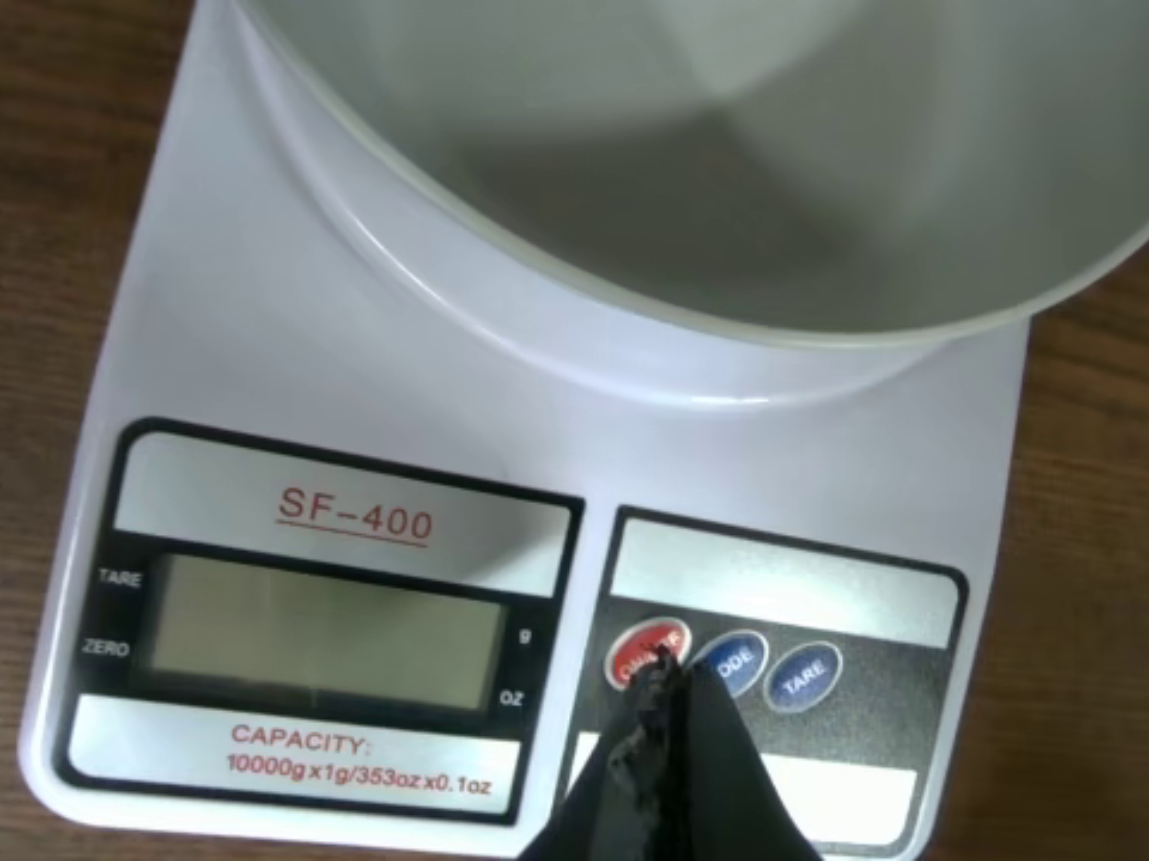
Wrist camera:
**To centre the display seen at (264,625) in view, should the wrist camera pan left or right?
A: right
B: left**
B

**From the viewpoint of someone facing the lens, which side is the red button seen at (657,632) on when compared to the display seen at (264,625), right or left?
A: right
B: left**
B

